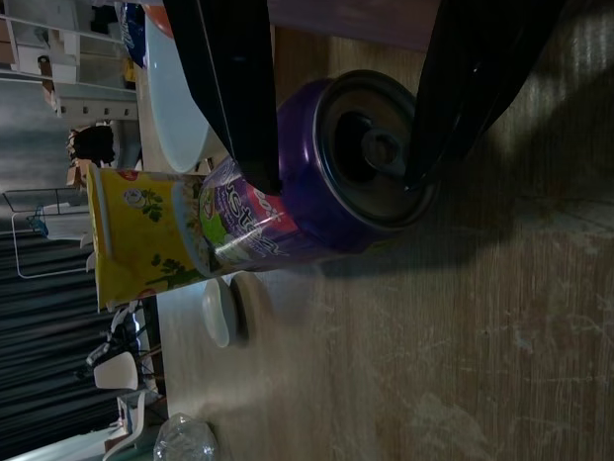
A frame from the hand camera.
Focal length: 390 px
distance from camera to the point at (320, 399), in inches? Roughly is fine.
approximately 10 inches
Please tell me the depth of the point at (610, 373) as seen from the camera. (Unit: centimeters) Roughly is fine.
approximately 11 centimeters
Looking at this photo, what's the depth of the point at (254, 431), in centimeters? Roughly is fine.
approximately 37 centimeters
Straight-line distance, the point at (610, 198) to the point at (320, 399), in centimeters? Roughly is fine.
approximately 20 centimeters
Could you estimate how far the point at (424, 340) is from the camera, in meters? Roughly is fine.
approximately 0.17 meters
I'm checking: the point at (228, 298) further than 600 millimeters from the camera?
no
